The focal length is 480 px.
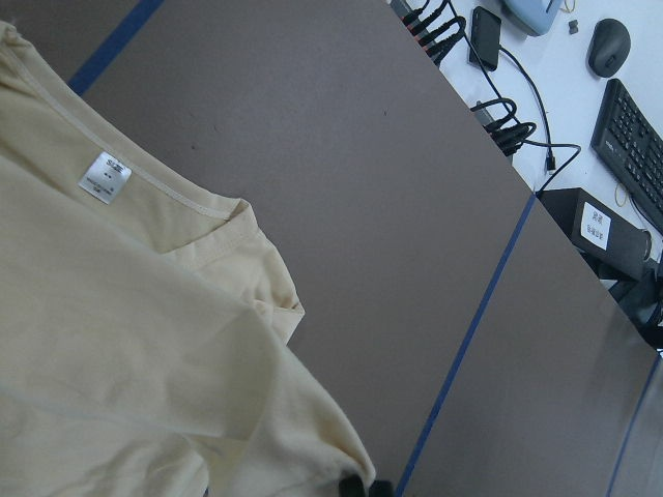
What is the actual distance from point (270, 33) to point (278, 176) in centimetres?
10.4

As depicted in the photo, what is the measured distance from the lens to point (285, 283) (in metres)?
0.358

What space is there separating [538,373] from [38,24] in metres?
0.569

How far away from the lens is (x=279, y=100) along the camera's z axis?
1.179 feet

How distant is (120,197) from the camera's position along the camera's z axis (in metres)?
0.298

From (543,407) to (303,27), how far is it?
49.2 cm

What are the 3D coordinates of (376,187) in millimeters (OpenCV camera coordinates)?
(38, -55, 416)

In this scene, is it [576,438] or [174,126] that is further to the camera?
[576,438]

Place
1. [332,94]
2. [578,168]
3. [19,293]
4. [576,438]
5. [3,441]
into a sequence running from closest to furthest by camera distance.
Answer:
[19,293] < [3,441] < [332,94] < [576,438] < [578,168]

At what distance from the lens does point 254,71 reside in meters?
0.347

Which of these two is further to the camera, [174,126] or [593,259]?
[593,259]

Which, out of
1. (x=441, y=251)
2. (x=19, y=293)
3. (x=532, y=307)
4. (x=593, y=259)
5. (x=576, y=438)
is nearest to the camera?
(x=19, y=293)

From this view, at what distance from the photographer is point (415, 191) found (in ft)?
1.451

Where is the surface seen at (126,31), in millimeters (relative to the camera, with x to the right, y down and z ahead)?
(-127, -136, 298)

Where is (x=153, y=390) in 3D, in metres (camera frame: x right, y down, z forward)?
(-0.082, 0.064, 0.221)

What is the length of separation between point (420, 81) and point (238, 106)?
18.6 cm

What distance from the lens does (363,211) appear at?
0.408 metres

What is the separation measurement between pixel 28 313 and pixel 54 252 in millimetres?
29

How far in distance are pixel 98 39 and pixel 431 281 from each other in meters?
0.328

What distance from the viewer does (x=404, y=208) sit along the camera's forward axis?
434mm

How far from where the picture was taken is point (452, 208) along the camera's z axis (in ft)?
1.546

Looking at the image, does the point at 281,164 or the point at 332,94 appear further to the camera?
the point at 332,94

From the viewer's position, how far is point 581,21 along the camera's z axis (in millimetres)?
787
